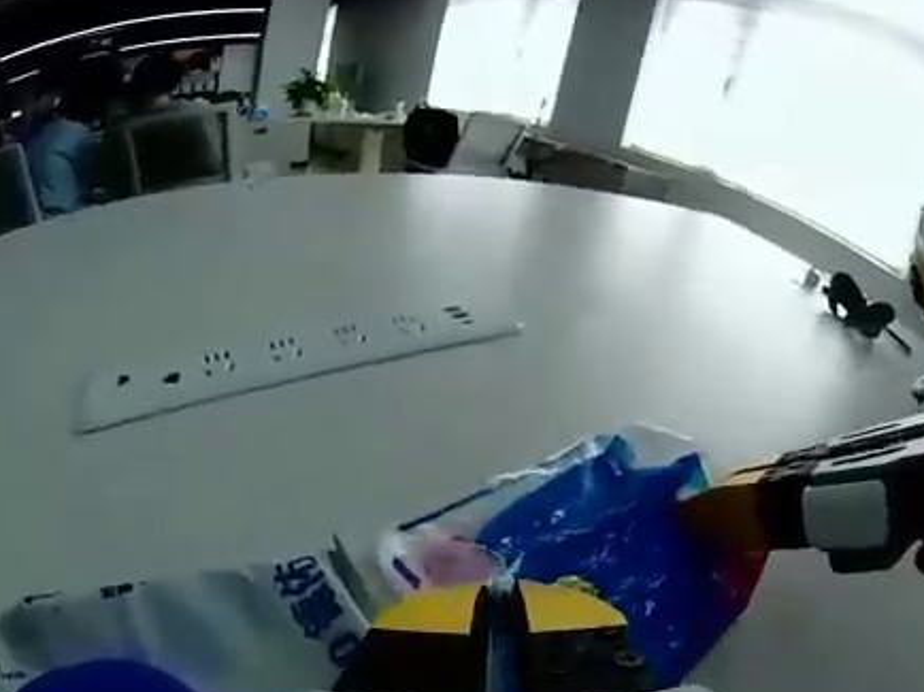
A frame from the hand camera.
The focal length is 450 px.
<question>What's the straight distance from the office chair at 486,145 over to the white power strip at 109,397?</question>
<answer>Measured point to point, the office chair at 486,145 and the white power strip at 109,397 are 229.5cm apart.</answer>
